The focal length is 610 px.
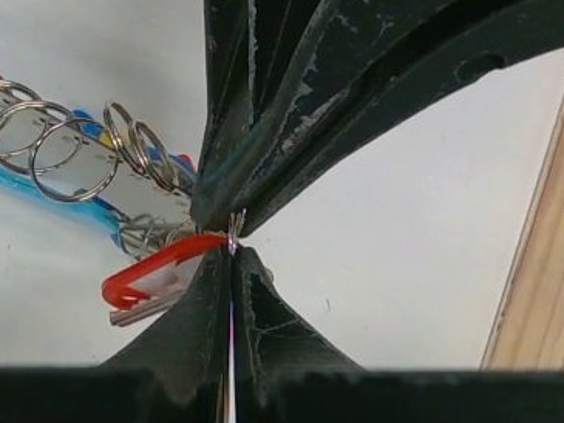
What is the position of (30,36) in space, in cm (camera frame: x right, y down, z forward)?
(-10.7, -7.4, 24.6)

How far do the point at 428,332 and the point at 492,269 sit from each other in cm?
7.7

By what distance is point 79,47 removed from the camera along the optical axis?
259mm

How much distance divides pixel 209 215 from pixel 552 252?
0.398 meters

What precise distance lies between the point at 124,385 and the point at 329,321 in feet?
1.184

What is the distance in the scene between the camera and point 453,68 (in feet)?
0.366

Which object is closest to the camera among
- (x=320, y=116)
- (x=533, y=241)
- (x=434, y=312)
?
(x=320, y=116)

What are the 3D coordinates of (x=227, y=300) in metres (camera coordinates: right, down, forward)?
(-0.010, 0.016, 0.108)

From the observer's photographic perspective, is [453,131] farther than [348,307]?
Yes

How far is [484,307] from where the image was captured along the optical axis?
1.593ft

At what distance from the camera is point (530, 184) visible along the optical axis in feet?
1.601

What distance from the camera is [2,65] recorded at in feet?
0.793

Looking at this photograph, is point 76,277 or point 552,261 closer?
point 76,277

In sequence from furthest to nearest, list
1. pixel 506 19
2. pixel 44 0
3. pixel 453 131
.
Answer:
pixel 453 131
pixel 44 0
pixel 506 19

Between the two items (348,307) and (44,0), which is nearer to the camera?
(44,0)

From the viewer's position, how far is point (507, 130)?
456 mm

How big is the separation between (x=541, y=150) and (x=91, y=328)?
0.371 m

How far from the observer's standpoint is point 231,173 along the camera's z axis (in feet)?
0.453

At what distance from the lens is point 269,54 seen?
0.131 m

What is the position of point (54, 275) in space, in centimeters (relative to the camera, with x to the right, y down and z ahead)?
(-10.6, 3.0, 27.4)

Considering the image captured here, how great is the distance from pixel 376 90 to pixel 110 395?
95 mm

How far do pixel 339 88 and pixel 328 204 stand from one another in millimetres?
252

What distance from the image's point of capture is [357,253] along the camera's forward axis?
38.9 cm
